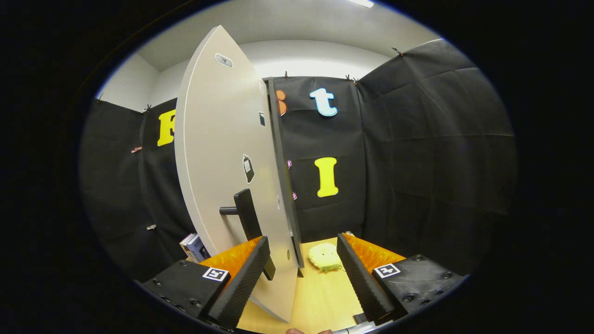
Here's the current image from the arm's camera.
Who is nearer to the camera, the pale yellow shoe near (325,257) or the spot at (304,222)?
=> the pale yellow shoe near (325,257)
Can you see whether the spot at (425,182) or the spot at (325,194) is farther from the camera?
=> the spot at (325,194)
Any idea how far the pale yellow shoe near (325,257) is from the spot at (361,123)? Use m.
=> approximately 1.153 m
Tell me how far it is between the spot at (304,222) and the spot at (425,182). Use m.
=> approximately 0.943 m
